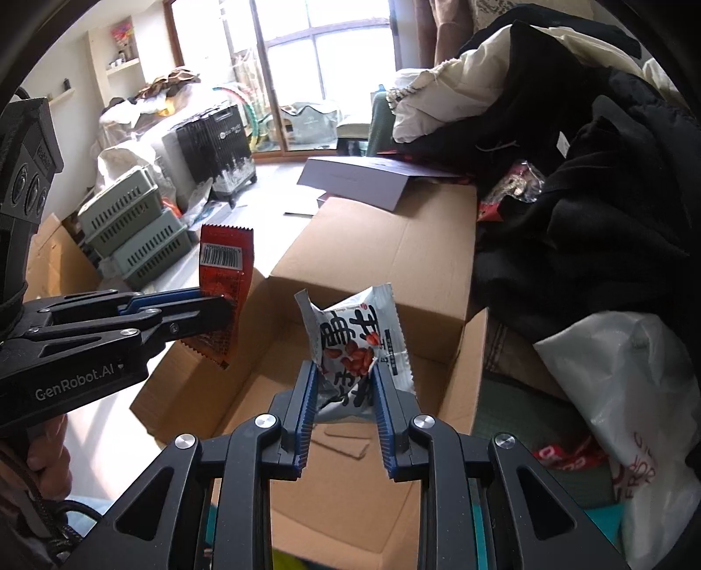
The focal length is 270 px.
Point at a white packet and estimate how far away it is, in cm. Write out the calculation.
Pixel: (356, 333)
Endpoints: (312, 359), (405, 344)
Apparent size = √((405 − 312)² + (359 − 344)²) = 94 px
True size ≈ 4.3 cm
Distance = focal length × true size ÷ apparent size = 270 × 4.3 ÷ 94 = 12.4 cm
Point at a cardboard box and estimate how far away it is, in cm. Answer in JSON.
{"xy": [344, 517], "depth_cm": 20.1}
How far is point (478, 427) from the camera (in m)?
0.249
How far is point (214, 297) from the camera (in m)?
0.135
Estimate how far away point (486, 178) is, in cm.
37.3
